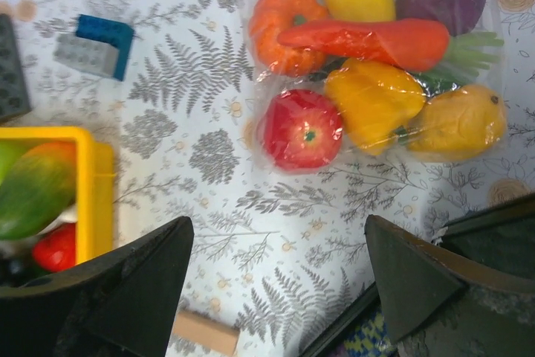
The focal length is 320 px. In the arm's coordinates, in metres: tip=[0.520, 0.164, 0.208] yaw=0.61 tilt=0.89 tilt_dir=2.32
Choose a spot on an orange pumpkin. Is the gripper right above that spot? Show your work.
Orange pumpkin: pixel (278, 14)
Going straight down, the gripper lands at: (312, 199)
Offset right in the image ≈ -0.024 m
Offset up in the image ≈ 0.168 m
Image right, in the arm's axes = (cos(yaw), sin(yaw)) = (cos(0.61), sin(0.61)) = (0.820, 0.573)
Image up, in the arm's axes = (-sin(yaw), cos(yaw)) = (-0.573, 0.820)
Move = offset right · image right + offset up · image up = -0.024 · (0.820, 0.573) + 0.168 · (-0.573, 0.820) = (-0.116, 0.124) m
Goal = tip + move = (0.520, 0.164) + (-0.116, 0.124) = (0.404, 0.288) m
Length of the move = √((-0.116)² + 0.124²) = 0.170 m
Lined up (within 0.02 m)? 0.170 ≥ 0.02, so no
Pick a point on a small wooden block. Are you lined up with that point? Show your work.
Small wooden block: pixel (195, 327)
Going straight down, the gripper lands at: (312, 199)
Offset right in the image ≈ -0.133 m
Offset up in the image ≈ -0.145 m
Image right, in the arm's axes = (cos(yaw), sin(yaw)) = (cos(0.61), sin(0.61)) = (0.820, 0.573)
Image up, in the arm's axes = (-sin(yaw), cos(yaw)) = (-0.573, 0.820)
Move = offset right · image right + offset up · image up = -0.133 · (0.820, 0.573) + (-0.145) · (-0.573, 0.820) = (-0.026, -0.195) m
Goal = tip + move = (0.520, 0.164) + (-0.026, -0.195) = (0.494, -0.031) m
Length of the move = √((-0.026)² + (-0.195)²) = 0.197 m
Lined up (within 0.02 m)? 0.197 ≥ 0.02, so no
